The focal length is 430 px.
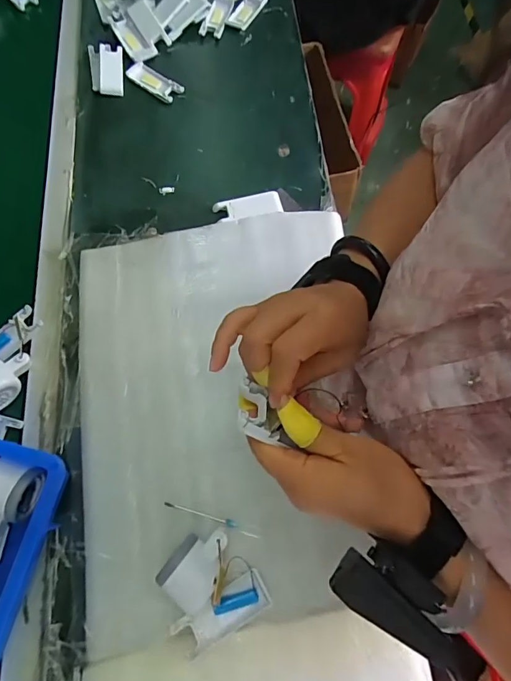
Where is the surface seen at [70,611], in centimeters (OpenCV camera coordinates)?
(-20.2, 29.3, 48.2)

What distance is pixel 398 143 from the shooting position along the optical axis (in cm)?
148.9

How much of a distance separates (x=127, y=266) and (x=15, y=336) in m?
0.173

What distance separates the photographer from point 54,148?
65.9 cm

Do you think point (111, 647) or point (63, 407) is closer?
point (111, 647)

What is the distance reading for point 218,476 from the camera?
52.1 centimetres

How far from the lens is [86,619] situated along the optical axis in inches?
18.67

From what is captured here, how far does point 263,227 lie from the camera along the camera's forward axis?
2.046 feet

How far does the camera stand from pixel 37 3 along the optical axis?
0.752 m

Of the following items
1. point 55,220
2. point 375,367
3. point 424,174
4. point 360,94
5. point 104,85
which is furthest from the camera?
point 360,94

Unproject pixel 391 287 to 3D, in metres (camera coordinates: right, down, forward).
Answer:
(0.098, -0.040, 0.311)

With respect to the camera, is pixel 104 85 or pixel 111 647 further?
pixel 104 85

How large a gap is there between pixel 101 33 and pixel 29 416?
66.1 centimetres

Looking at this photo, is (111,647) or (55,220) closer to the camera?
(111,647)

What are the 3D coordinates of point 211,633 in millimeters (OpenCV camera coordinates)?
(-46, 303, 468)

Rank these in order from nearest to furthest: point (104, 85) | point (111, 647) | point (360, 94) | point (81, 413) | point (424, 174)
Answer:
point (424, 174), point (111, 647), point (81, 413), point (104, 85), point (360, 94)

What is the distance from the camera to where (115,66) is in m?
0.690

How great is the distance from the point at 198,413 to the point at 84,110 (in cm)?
54.1

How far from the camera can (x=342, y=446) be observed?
283 mm

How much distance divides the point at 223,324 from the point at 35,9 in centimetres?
85.3

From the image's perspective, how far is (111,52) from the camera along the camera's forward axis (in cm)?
69.7

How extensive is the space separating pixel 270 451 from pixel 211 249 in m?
0.385

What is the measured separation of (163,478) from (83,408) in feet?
0.432
